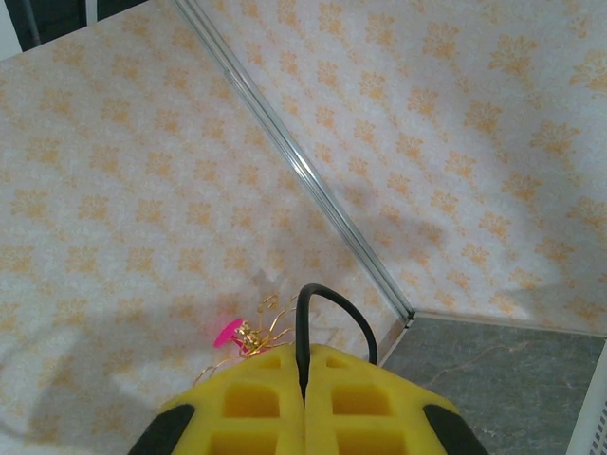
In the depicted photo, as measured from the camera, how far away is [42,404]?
1.966 ft

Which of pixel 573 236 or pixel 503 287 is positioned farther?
pixel 503 287

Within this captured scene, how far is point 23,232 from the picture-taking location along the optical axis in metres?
0.611

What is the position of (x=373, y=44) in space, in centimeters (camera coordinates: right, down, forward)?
(10.1, -27.7, 56.7)

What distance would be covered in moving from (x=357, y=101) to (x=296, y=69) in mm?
143

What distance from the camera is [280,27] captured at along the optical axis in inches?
26.35

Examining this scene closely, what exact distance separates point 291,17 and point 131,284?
559mm

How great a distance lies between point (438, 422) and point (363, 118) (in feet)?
2.174

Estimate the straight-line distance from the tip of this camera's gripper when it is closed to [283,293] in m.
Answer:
0.752

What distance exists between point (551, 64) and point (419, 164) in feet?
0.843

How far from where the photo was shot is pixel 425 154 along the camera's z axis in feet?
2.088

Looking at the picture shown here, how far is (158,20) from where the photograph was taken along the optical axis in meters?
0.758

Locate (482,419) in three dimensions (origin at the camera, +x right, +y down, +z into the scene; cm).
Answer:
(28.6, 31.9, 60.0)

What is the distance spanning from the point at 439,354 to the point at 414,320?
145 mm

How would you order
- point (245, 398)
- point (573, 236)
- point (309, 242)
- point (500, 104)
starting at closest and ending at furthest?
point (245, 398)
point (500, 104)
point (573, 236)
point (309, 242)

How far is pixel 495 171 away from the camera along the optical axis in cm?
56.5

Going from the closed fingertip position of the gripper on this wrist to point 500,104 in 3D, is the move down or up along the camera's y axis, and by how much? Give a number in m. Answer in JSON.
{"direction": "up", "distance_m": 0.197}

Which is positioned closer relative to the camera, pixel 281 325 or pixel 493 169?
pixel 493 169

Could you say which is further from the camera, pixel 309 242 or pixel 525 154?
pixel 309 242

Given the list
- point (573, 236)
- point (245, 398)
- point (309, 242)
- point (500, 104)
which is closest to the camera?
point (245, 398)

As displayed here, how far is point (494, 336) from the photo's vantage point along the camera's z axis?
0.724 meters

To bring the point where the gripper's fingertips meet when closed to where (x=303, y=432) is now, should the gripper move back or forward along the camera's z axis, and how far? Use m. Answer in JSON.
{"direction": "back", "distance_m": 0.036}

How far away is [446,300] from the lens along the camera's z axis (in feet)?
2.823

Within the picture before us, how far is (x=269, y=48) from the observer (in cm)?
72.2

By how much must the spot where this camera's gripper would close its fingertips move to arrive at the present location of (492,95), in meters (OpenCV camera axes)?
(0.249, -0.209, 0.402)

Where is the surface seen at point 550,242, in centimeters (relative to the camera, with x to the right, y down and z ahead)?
(38.2, 2.8, 57.8)

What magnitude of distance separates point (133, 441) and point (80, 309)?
10.05 inches
